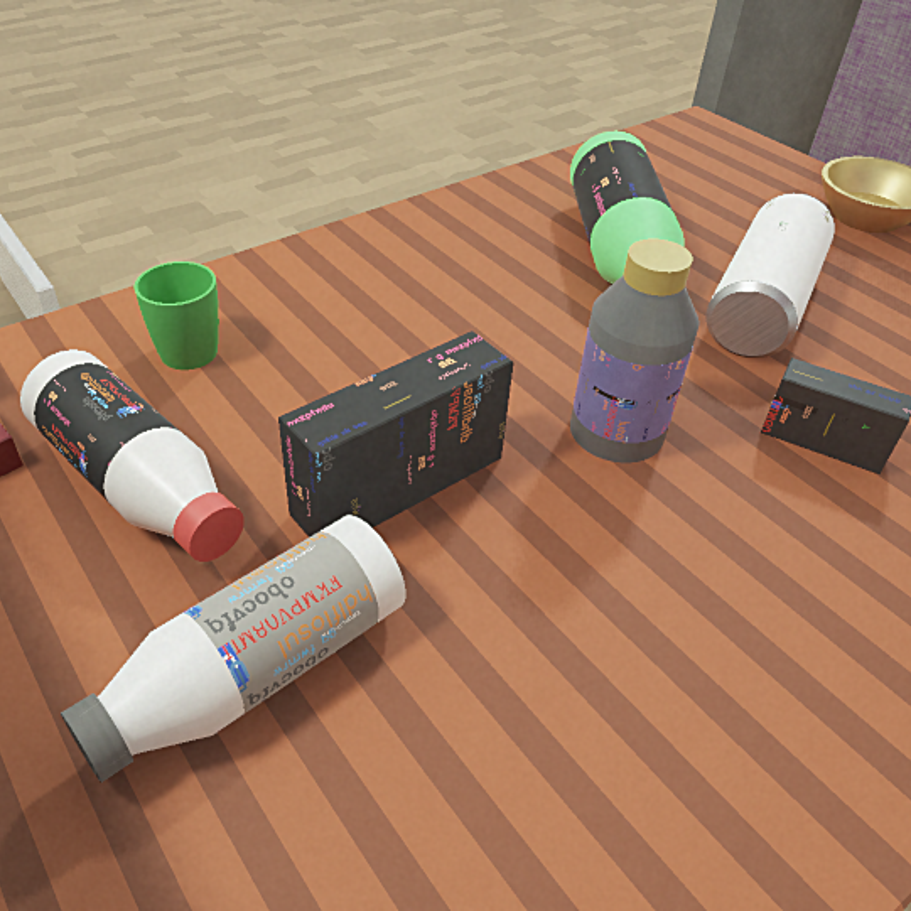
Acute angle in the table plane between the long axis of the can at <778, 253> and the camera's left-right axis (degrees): 63
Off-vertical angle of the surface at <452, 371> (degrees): 90
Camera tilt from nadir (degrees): 46
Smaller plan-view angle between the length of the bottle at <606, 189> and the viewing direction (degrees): 5
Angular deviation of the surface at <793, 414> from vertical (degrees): 0
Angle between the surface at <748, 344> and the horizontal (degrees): 89
